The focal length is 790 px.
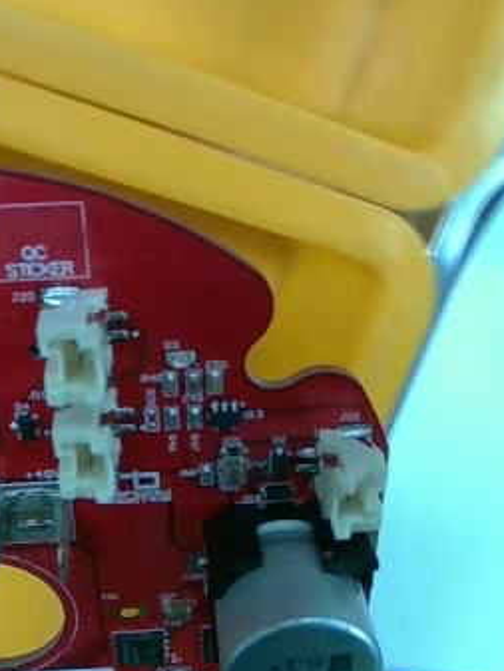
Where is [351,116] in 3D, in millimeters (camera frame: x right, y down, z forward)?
(32, -72, 263)

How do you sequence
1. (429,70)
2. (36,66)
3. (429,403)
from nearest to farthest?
(36,66) < (429,70) < (429,403)

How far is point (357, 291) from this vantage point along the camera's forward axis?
223 millimetres

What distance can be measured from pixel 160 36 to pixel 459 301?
0.144 m

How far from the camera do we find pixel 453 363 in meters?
0.308

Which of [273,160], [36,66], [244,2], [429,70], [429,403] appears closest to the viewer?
[36,66]

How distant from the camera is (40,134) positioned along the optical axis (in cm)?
18.1

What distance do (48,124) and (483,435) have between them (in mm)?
218

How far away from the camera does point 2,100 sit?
0.580 feet

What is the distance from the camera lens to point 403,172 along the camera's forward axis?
20.9 centimetres

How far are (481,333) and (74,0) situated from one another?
0.187 m

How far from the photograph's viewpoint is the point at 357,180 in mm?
207

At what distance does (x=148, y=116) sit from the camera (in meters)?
0.187

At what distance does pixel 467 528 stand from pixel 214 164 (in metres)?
0.211

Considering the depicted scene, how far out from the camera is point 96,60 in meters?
0.180

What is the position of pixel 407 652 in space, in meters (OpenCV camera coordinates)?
(0.068, 0.139, 0.346)

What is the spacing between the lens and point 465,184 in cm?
21.5

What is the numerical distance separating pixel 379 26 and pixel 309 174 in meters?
0.087

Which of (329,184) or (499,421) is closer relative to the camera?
(329,184)

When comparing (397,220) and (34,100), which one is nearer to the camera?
(34,100)

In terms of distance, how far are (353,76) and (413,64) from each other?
0.033 metres

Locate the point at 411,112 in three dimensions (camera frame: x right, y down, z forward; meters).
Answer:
(0.044, -0.063, 0.226)

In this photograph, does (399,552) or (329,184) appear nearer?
(329,184)
